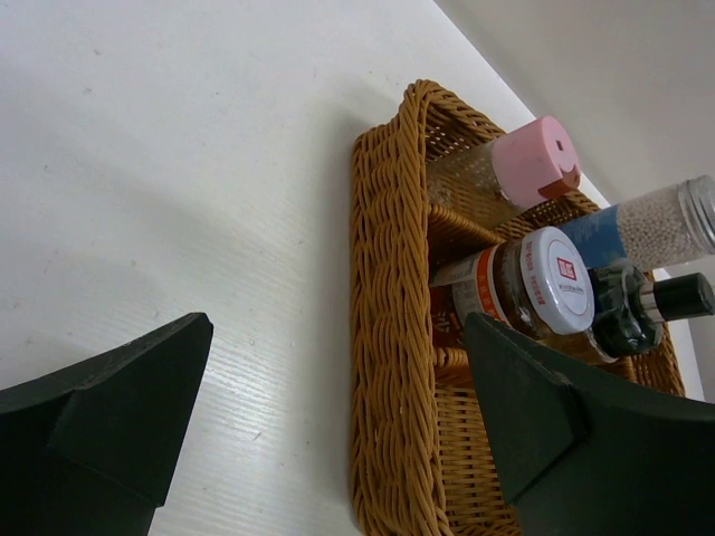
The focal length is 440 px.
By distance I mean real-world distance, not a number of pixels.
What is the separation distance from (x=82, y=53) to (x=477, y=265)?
23.4 centimetres

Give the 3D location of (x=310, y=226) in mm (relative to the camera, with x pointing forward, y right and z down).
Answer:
(269, -24, -30)

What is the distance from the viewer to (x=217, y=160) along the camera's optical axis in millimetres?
240

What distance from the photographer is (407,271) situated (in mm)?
229

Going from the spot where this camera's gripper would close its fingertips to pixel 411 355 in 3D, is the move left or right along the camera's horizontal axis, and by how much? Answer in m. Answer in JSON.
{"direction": "right", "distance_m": 0.035}

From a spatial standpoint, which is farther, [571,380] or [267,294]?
[267,294]

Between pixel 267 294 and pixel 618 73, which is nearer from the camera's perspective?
pixel 267 294

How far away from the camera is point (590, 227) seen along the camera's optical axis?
1.156ft

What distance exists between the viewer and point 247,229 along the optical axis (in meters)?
0.240

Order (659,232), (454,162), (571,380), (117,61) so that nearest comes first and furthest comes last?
(571,380)
(117,61)
(454,162)
(659,232)

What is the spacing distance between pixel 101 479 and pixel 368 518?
0.169 meters

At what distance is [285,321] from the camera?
23.9 cm

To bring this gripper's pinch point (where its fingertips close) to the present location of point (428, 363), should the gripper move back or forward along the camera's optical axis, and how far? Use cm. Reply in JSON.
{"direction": "forward", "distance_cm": 5.9}

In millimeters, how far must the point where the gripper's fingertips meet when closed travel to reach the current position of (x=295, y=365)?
94

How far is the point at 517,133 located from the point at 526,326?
0.369 feet

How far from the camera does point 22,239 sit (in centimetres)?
17.2

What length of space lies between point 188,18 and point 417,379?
244 millimetres

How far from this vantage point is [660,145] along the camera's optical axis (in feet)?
1.958

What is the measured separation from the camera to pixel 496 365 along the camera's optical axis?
11.7 centimetres

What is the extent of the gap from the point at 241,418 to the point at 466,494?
16.2cm

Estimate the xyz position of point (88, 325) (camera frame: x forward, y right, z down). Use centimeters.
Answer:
(17.8, -10.7, 2.1)

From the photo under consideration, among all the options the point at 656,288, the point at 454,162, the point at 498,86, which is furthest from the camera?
the point at 498,86

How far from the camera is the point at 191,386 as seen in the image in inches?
5.32

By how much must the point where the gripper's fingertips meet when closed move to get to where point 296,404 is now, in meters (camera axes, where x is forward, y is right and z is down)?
(0.079, -0.023, 0.052)

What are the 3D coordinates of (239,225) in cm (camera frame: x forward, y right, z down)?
(23.8, -6.0, -2.7)

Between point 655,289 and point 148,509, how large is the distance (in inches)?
10.84

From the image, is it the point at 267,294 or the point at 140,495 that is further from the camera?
the point at 267,294
